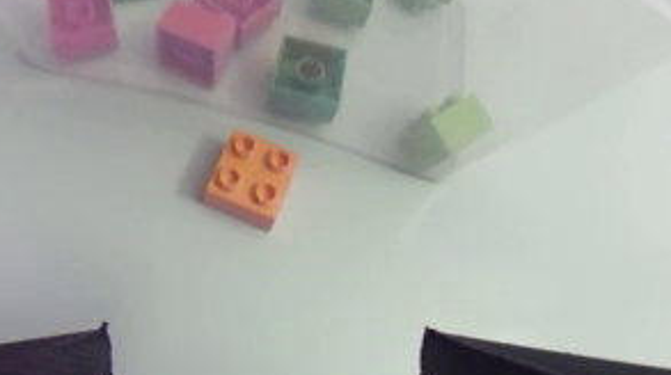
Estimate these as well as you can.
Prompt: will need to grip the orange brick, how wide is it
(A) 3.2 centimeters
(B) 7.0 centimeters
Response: A

